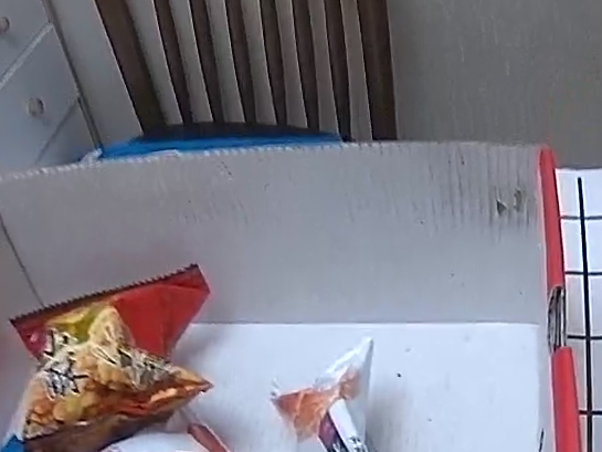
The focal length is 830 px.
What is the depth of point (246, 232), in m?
0.388
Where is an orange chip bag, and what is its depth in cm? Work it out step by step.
Position in the image: (105, 376)
Edges: (93, 296), (133, 430)
Apparent size = √((133 − 93)² + (430 − 296)²) = 140 px
True size ≈ 6.3 cm
Depth = focal length × true size ÷ apparent size = 830 × 6.3 ÷ 140 = 37.4 cm
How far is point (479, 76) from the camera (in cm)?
112.4
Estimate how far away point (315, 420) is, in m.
0.319
